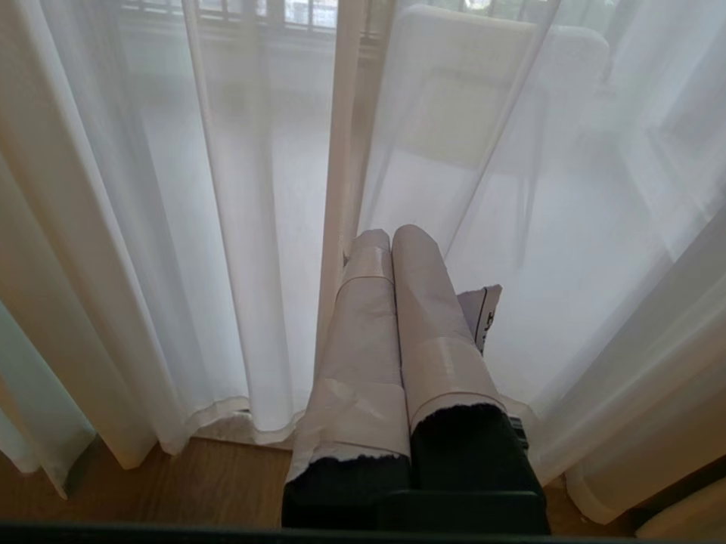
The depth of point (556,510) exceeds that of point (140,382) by 0.235 m.
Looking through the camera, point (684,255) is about 0.668 m away.
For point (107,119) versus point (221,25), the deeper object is point (107,119).
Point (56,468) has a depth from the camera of 0.919 m.
